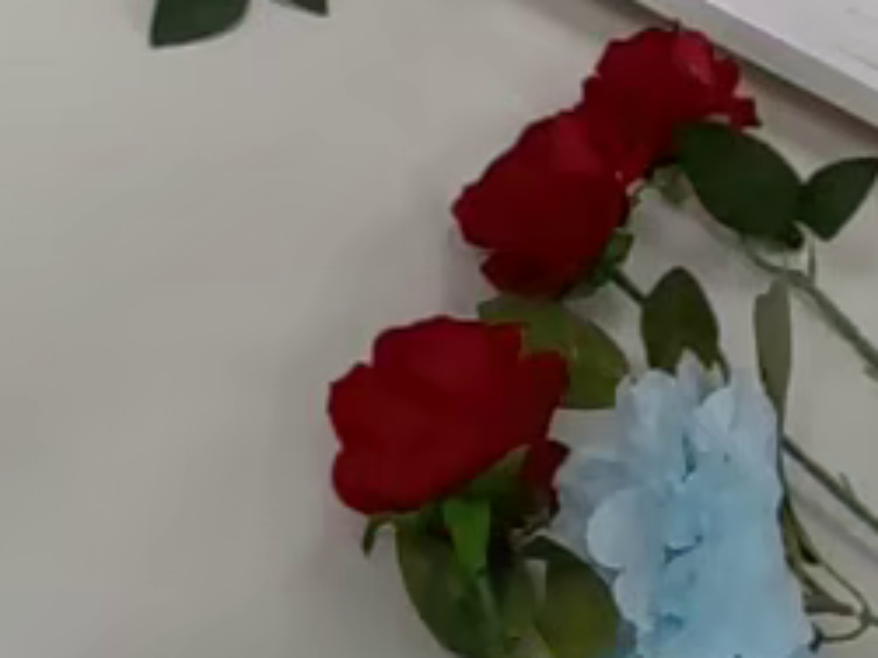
**If the picture loses rows of pixels from its top, does the deep-red fabric rose at <421, 411> outlast the red rose at <554, 201>?**
yes

**To nest the red rose at <554, 201> onto the deep-red fabric rose at <421, 411>, which horizontal direction must the red rose at <554, 201> move as the camera sees it: right or left?**
left

**If you number the objects in this photo along a horizontal line so that the deep-red fabric rose at <421, 411> gets a smaller number than the red rose at <554, 201>, do you start counting from the left or right?**
left

